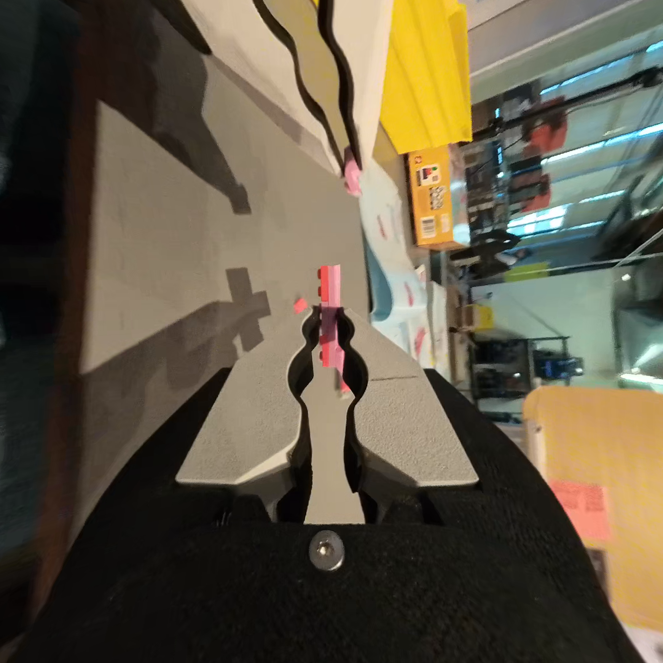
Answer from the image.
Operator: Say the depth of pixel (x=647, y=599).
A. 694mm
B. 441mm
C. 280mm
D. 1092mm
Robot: B.
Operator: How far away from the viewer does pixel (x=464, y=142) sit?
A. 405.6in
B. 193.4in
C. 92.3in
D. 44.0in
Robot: D.
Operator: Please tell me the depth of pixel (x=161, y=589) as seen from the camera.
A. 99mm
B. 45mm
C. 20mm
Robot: B.
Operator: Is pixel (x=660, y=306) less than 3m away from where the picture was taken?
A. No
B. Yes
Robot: A.
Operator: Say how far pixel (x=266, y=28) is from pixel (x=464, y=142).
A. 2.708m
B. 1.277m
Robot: B.
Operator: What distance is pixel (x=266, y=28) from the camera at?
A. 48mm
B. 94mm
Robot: B.
